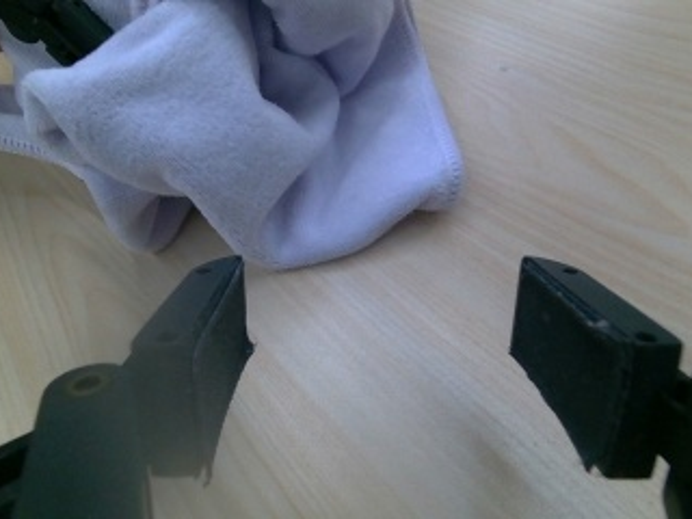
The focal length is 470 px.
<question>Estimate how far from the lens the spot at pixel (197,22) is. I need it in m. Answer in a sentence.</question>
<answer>It's roughly 0.146 m from the lens.</answer>
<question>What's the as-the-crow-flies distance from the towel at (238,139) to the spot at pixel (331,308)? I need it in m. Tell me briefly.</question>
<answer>approx 0.065 m</answer>
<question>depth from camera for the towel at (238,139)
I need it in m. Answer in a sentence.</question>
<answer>The depth is 0.152 m.</answer>
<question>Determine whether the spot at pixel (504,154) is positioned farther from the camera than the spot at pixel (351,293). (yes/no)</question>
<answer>Yes.</answer>
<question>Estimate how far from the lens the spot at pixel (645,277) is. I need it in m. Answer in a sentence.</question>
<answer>That's 0.156 m.</answer>
